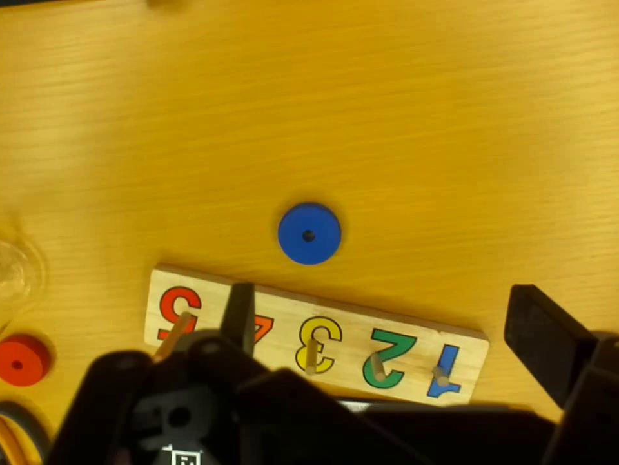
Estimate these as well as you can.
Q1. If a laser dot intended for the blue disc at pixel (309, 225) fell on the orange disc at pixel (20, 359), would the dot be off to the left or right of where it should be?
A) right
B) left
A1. B)

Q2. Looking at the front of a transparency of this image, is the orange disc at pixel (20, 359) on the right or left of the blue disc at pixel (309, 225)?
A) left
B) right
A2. A)

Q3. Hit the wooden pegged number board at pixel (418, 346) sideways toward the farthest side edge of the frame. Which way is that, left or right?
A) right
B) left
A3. B)

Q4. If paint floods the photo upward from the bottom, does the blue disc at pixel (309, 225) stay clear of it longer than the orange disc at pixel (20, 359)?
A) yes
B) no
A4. A)

